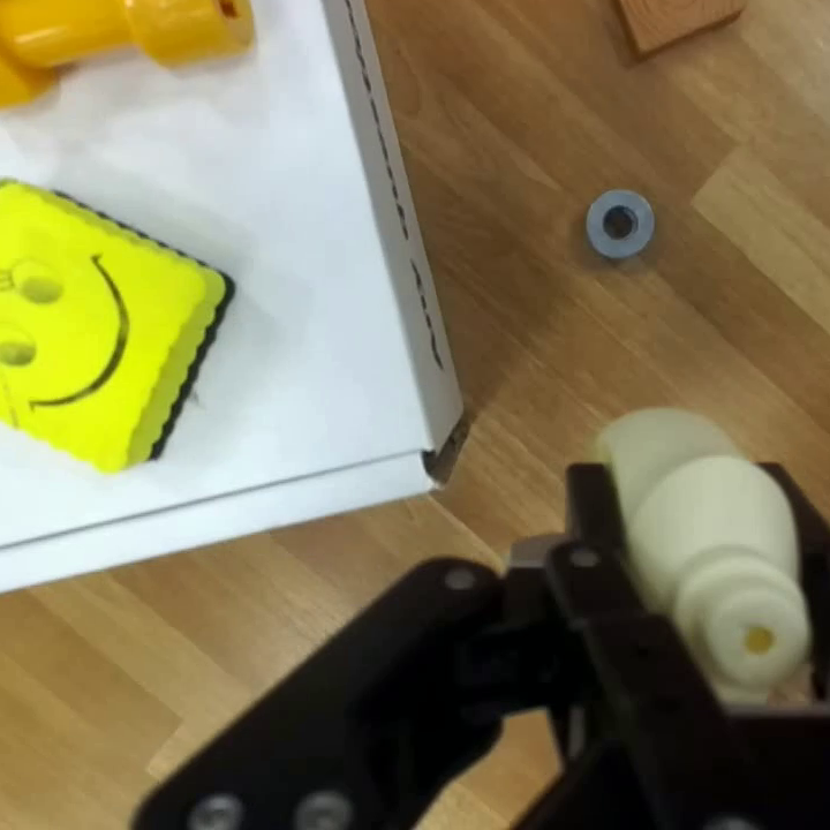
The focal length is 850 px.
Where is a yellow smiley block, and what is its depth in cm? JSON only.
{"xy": [77, 324], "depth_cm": 18.3}
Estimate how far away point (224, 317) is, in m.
0.200
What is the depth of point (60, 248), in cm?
18.2
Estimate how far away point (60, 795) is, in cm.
33.4
